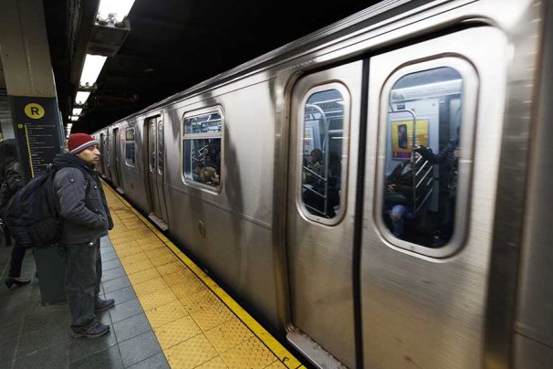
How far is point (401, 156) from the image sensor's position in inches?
59.4

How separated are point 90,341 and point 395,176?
116 inches

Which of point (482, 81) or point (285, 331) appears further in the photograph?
point (285, 331)

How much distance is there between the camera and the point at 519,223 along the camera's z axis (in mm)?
1052

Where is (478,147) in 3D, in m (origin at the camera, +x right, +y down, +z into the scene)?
(0.83, -0.15, 1.18)

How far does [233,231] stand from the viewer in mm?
2964

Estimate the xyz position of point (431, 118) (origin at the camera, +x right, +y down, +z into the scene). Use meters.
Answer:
(0.74, -0.32, 1.38)

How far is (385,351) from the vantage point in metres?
1.68

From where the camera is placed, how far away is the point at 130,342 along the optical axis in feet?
8.86

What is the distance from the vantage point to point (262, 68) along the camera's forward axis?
234 centimetres

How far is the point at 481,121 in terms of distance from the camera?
1170mm

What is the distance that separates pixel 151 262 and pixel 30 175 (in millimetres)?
1818

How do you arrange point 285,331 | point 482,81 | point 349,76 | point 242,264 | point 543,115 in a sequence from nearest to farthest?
1. point 543,115
2. point 482,81
3. point 349,76
4. point 285,331
5. point 242,264

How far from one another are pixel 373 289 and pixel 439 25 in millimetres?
1364

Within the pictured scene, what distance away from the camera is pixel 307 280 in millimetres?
2165

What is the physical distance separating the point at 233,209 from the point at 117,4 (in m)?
2.15

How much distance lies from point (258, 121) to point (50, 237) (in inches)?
78.5

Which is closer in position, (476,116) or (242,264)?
(476,116)

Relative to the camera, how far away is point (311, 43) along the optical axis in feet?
6.20

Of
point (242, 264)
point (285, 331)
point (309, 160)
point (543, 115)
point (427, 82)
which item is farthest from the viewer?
point (242, 264)

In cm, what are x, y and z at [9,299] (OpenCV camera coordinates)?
(-305, 130, 350)

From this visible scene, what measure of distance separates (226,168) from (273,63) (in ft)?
3.73

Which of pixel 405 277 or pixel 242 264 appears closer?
pixel 405 277
